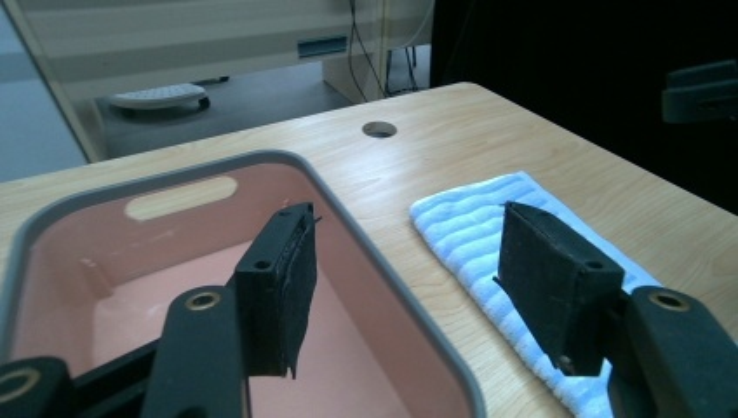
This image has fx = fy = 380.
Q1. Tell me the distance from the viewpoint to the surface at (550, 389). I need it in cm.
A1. 25.0

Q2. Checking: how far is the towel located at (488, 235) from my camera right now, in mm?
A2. 349

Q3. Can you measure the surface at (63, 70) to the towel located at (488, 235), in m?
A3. 1.345

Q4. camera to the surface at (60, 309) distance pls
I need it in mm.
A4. 241

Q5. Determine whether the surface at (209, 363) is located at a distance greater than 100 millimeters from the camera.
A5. no

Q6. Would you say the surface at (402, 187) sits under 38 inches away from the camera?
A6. yes

